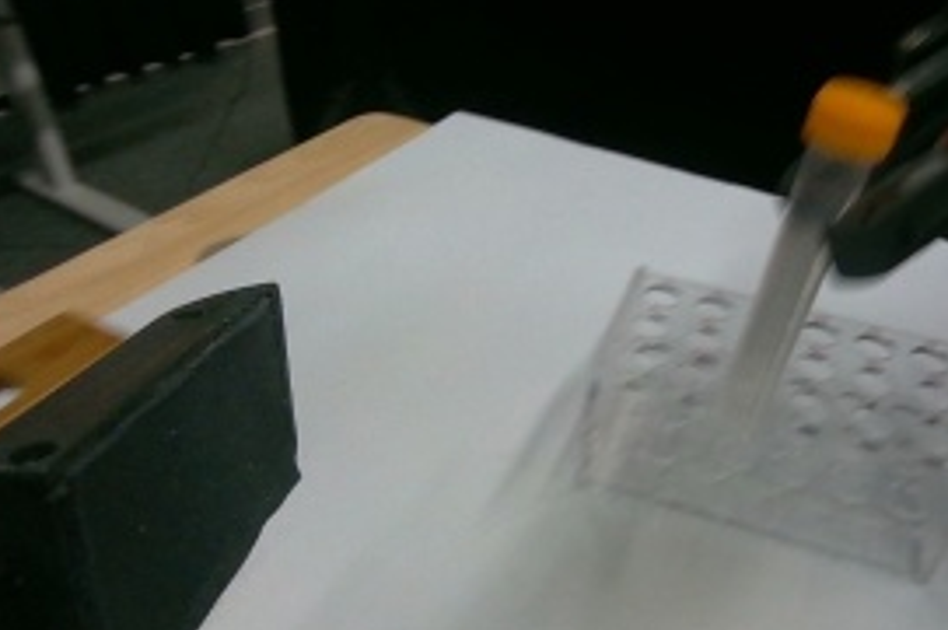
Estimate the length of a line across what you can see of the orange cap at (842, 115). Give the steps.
True size ≈ 2.2 cm
Edge pixels: (811, 104), (896, 136)
Size in pixels = √((896 - 811)² + (136 - 104)²) = 91 px
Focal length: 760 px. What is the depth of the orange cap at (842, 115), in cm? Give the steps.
Depth = focal length × true size / size in pixels = 760 × 2.2 / 91 = 18.4 cm
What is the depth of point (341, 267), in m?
0.474
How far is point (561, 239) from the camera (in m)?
0.520
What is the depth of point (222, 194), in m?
0.576
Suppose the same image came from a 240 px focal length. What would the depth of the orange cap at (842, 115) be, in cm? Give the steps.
Depth = focal length × true size / size in pixels = 240 × 2.2 / 91 = 5.8 cm
